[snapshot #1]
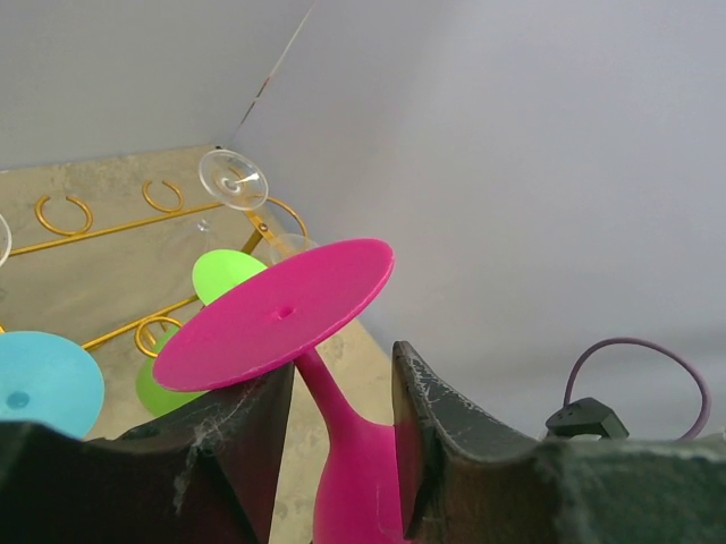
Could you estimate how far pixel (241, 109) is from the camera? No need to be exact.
Around 95 centimetres.
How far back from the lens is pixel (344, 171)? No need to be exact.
Around 90 centimetres.
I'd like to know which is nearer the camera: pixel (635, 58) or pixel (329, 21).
Pixel (635, 58).
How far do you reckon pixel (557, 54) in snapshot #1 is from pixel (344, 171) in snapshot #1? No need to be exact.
Around 43 centimetres.
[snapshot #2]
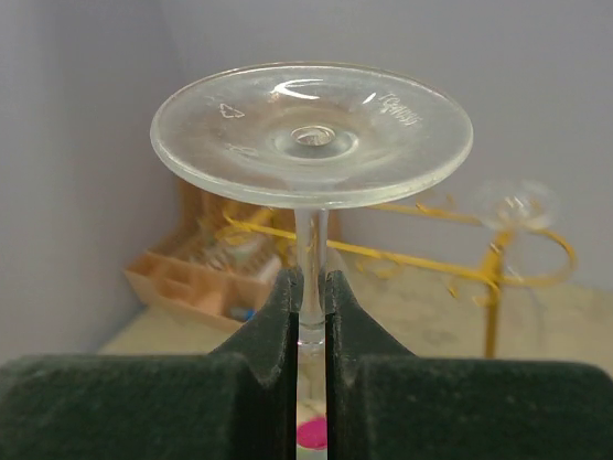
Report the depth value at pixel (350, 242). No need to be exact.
Around 96 centimetres.
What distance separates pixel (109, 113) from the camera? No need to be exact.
Around 83 centimetres.
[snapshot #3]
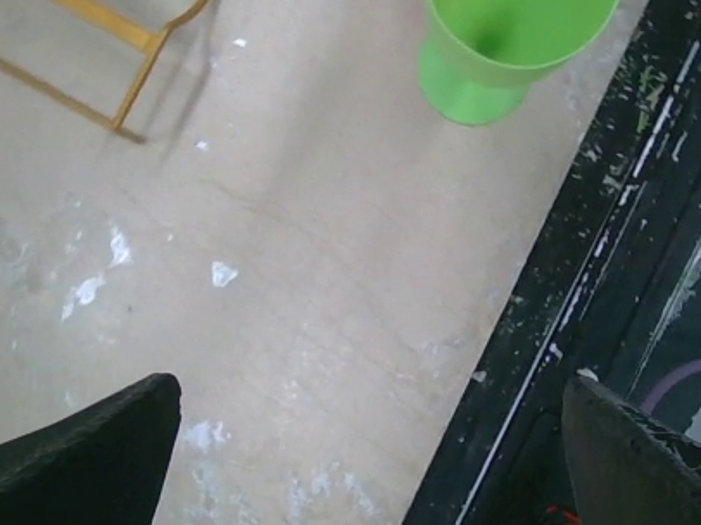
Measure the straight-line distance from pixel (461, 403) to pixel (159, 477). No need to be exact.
Around 33 centimetres.
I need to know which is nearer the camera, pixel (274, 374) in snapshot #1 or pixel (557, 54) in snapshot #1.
Pixel (274, 374) in snapshot #1.
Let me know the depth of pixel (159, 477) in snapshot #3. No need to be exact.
Around 14 centimetres.
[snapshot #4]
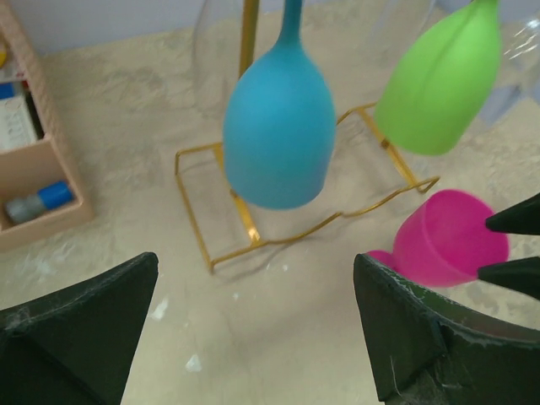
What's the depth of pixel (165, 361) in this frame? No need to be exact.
Around 35 centimetres.
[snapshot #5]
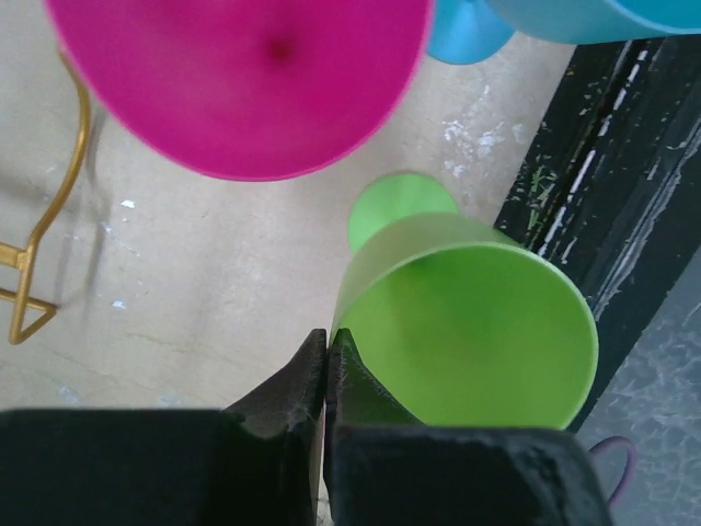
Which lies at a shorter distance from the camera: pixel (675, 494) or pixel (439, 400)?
Pixel (439, 400).
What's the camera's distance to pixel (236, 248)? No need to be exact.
Around 28 centimetres.
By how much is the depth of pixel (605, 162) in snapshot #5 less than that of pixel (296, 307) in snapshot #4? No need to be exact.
12 centimetres.
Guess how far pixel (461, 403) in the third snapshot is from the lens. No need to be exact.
Around 45 centimetres.
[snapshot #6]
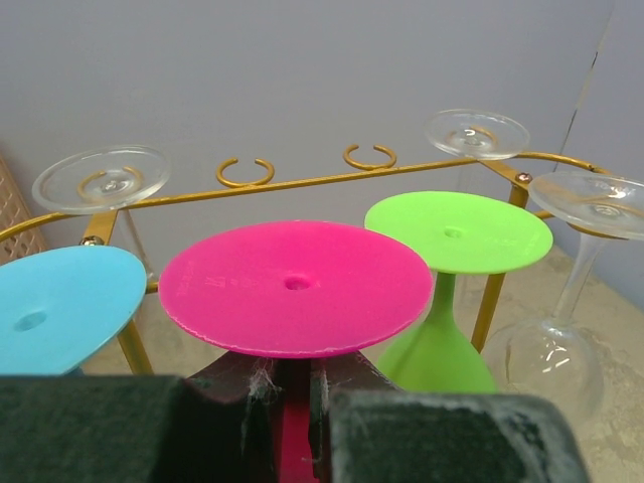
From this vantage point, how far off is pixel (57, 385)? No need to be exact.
Around 3 centimetres.
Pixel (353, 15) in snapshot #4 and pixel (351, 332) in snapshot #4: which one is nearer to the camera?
Pixel (351, 332) in snapshot #4.
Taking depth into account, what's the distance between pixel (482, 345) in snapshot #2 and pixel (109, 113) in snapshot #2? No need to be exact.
Around 78 centimetres.
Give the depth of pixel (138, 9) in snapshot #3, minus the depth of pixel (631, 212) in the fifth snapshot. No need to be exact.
16 centimetres.
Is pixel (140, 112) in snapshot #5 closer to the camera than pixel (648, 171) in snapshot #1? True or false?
True.
